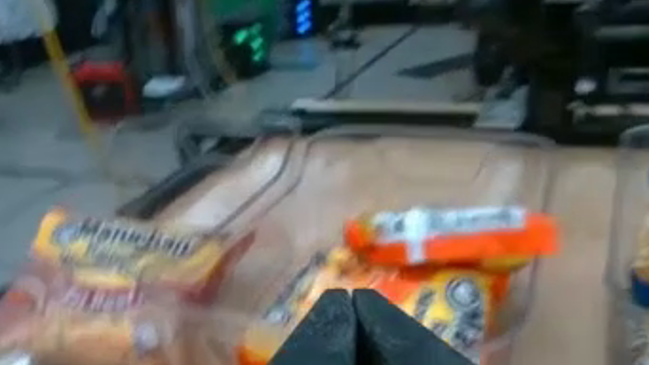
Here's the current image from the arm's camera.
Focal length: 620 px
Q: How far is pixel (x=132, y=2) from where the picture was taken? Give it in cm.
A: 443.6 centimetres
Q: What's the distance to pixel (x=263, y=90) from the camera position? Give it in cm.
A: 462.9 centimetres
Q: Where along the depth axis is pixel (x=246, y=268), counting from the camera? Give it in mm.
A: 492 millimetres
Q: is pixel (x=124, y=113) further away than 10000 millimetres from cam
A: No
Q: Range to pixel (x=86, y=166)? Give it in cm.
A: 349.5 centimetres
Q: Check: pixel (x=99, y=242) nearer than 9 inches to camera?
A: No
